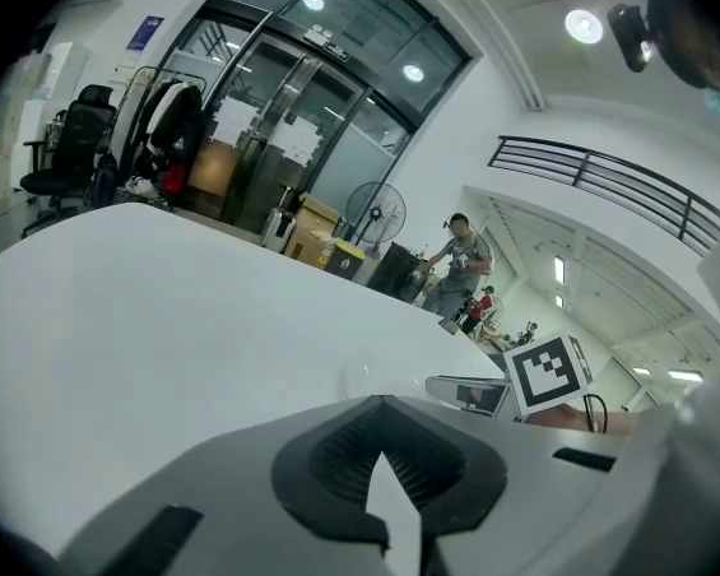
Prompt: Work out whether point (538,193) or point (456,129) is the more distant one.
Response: Of point (538,193) and point (456,129), the more remote from the camera is point (456,129).

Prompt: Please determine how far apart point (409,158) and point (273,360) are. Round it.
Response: The direct distance between point (409,158) and point (273,360) works out to 3.0 meters.

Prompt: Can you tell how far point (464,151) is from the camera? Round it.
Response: The distance from the camera to point (464,151) is 2.5 meters.

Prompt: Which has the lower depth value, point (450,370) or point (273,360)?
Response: Checking point (450,370) against point (273,360), the one with less depth is point (273,360).

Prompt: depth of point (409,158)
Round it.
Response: The estimated depth of point (409,158) from the camera is 2.4 meters.

